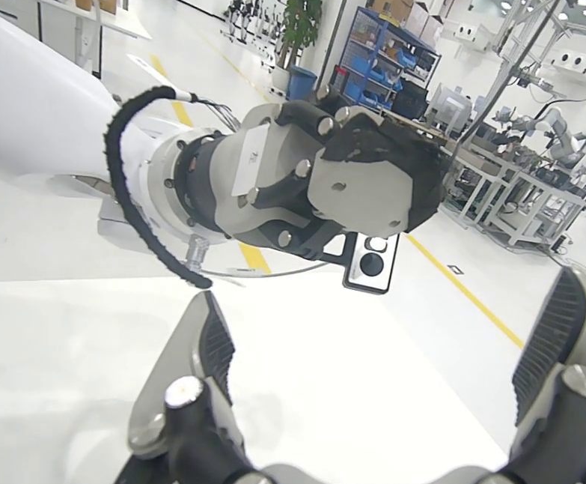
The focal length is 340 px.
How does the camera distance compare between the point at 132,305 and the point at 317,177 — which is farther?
the point at 132,305

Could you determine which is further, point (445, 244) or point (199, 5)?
point (199, 5)

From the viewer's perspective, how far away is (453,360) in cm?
158.4

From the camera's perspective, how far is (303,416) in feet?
1.333

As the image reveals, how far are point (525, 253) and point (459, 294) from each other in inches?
76.05

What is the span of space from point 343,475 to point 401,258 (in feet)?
7.159

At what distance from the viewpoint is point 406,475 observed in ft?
1.185

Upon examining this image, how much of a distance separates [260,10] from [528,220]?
593.3cm

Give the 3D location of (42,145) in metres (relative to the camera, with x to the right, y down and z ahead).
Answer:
(-0.147, -0.057, 0.260)

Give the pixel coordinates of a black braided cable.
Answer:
[127,195]

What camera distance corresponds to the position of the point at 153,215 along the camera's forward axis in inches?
9.91

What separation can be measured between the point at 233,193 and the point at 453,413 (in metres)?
0.479

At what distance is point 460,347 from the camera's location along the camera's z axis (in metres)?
1.687

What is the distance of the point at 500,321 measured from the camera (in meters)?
2.012

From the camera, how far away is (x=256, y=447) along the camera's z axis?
1.195 ft

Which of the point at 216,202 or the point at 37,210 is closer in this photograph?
the point at 216,202

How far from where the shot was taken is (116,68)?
368.4 centimetres

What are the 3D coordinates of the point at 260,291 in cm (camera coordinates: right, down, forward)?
(-4.7, 8.6, 59.1)
